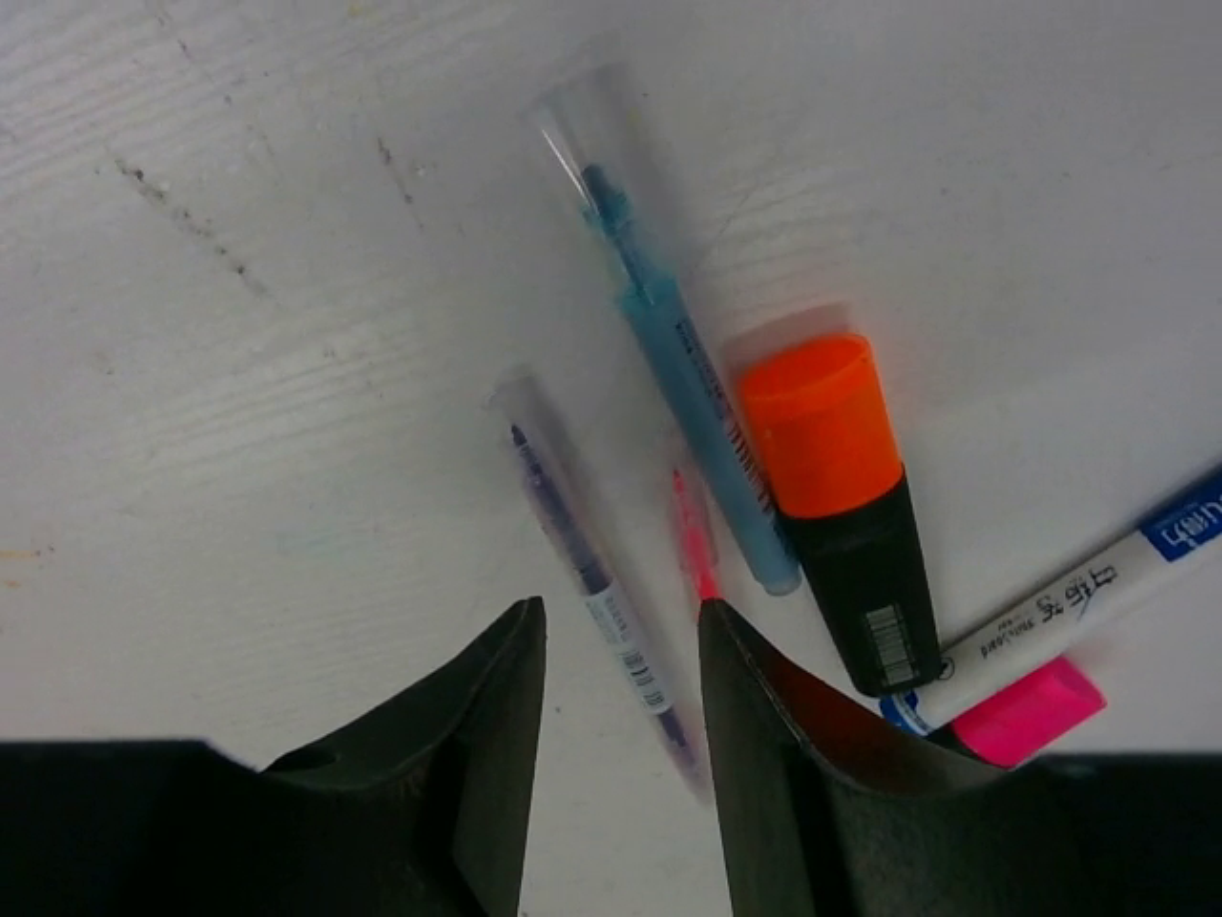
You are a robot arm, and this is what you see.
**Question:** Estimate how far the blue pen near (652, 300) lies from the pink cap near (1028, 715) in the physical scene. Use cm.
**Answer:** Approx. 15.6 centimetres.

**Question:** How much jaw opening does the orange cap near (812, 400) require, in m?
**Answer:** Approx. 0.026 metres.

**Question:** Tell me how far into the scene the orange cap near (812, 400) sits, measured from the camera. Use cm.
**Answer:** Approx. 14.5 centimetres.

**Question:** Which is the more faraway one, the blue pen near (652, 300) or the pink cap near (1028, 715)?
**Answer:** The pink cap.

